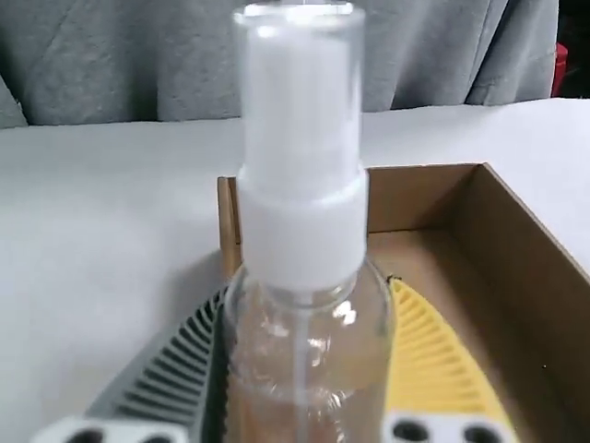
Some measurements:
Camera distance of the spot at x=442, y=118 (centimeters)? 43.3
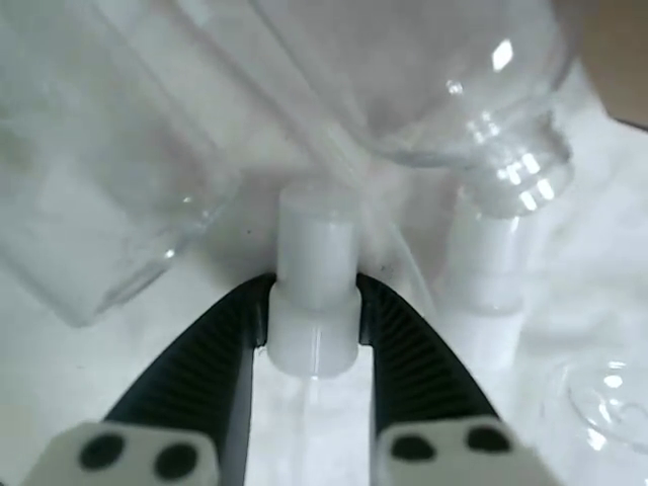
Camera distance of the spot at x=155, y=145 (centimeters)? 11.1
